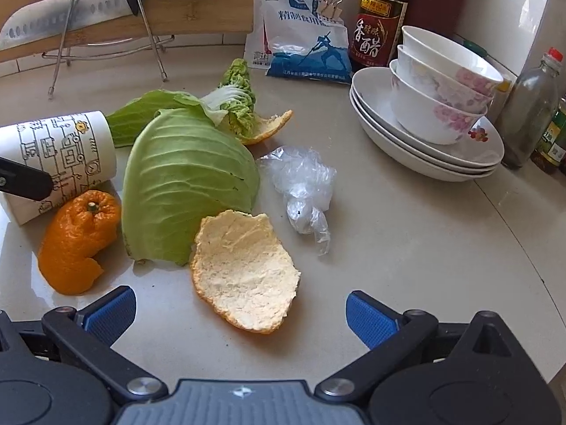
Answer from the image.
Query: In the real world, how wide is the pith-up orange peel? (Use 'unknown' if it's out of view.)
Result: From the image, the width of the pith-up orange peel is estimated at 6.2 centimeters.
